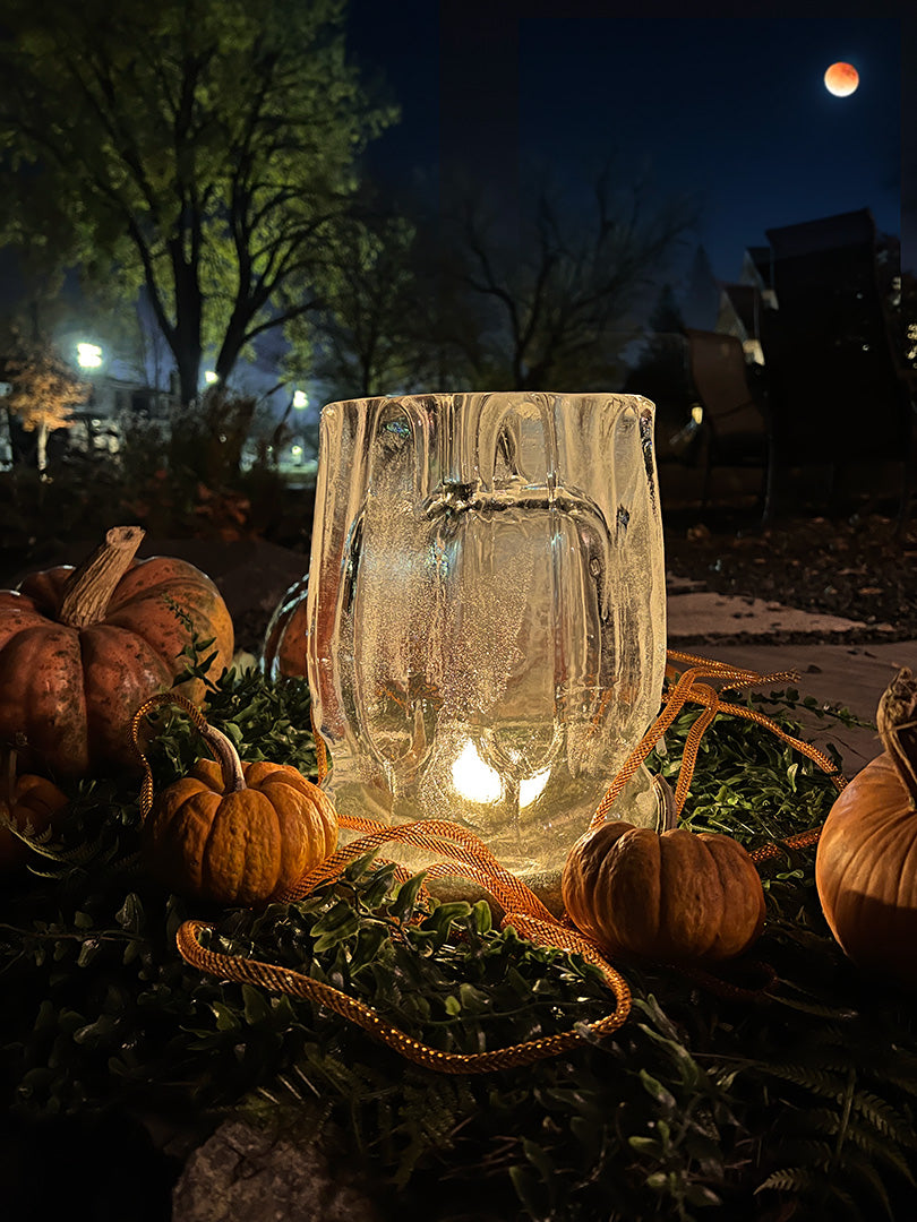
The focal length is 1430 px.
how far away is the spot at (373, 807) from the camera in this shot
67.9 centimetres.
i need the depth for the small orange pumpkin at (238, 828)
59.4 centimetres.
Camera-to-fluted ice lantern at (488, 611) range?
61.7 centimetres.
Distance, the pale ribbed pumpkin at (663, 894) to the fluted ice lantern at (488, 611)?
14.5 centimetres.
what depth is the pale ribbed pumpkin at (663, 894) at
54.6 centimetres.
Along the viewing direction, how far away is the spot at (262, 1022)?
52.4 centimetres.
Distance between the small orange pumpkin at (238, 828) and the spot at (600, 517) please
20.5 centimetres.
